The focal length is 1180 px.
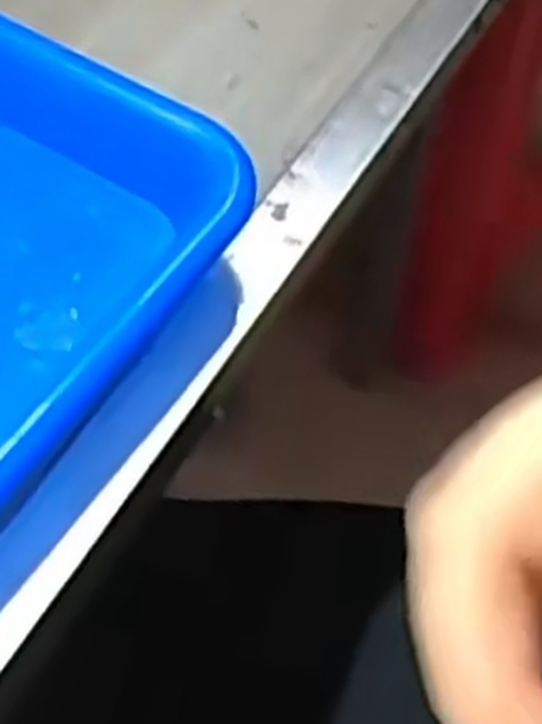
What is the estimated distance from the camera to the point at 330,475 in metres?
1.141

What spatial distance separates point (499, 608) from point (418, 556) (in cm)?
1.3

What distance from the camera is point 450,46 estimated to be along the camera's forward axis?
1.302ft

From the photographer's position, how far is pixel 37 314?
12.51 inches

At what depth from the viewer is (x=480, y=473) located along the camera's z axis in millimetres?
174

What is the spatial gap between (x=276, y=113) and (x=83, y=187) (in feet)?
0.239

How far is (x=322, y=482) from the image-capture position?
3.746 feet

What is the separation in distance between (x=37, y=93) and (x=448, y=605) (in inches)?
8.83

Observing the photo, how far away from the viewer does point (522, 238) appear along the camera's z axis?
123.5 cm

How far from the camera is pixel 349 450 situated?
1.145m

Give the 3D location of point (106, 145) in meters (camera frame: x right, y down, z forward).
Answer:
(-0.048, -0.063, 0.336)

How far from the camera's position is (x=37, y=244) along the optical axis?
32.9 centimetres

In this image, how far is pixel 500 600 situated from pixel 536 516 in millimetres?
12

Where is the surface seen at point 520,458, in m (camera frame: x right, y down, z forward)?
(0.035, 0.013, 0.172)

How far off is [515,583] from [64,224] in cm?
19.9

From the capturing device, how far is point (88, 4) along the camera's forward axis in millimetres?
397

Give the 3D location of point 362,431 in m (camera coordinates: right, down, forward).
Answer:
(0.087, 0.064, 1.150)
